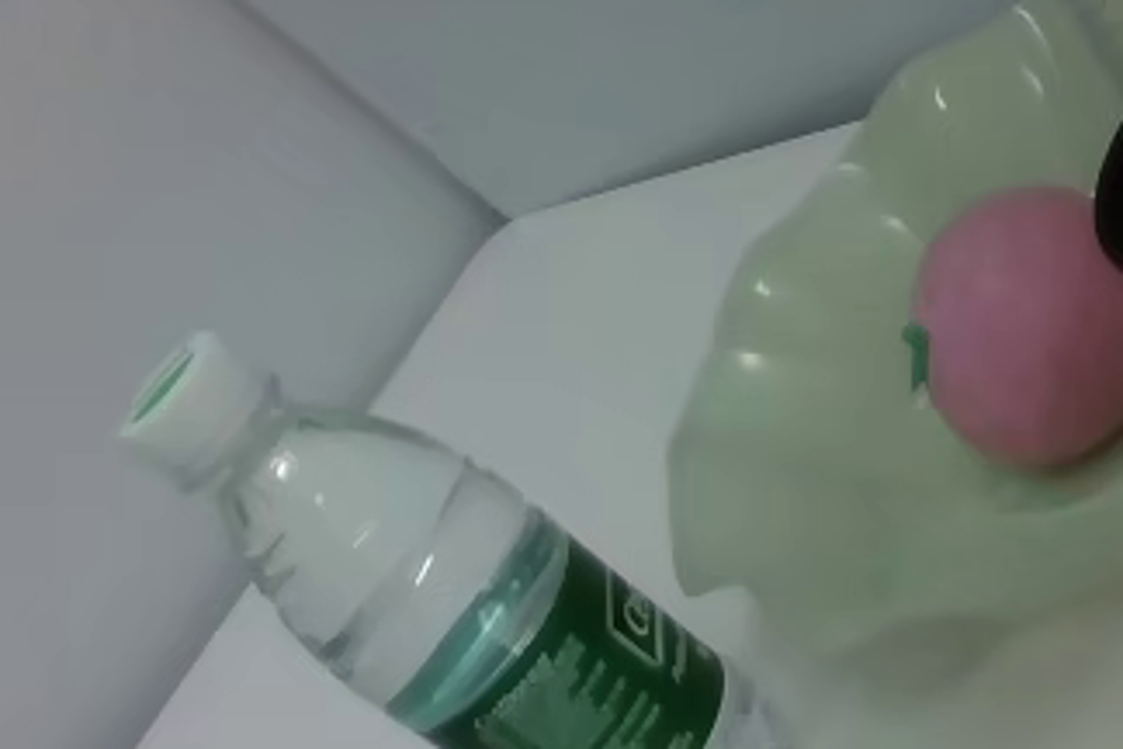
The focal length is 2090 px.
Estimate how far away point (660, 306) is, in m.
0.774
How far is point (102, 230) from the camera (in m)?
0.897
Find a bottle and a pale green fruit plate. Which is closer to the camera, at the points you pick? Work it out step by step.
Bottle: at (438, 591), depth ≈ 46.9 cm
Pale green fruit plate: at (823, 494), depth ≈ 53.2 cm
Depths: 46.9 < 53.2
Closer to the camera: bottle
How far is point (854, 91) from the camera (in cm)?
75.1
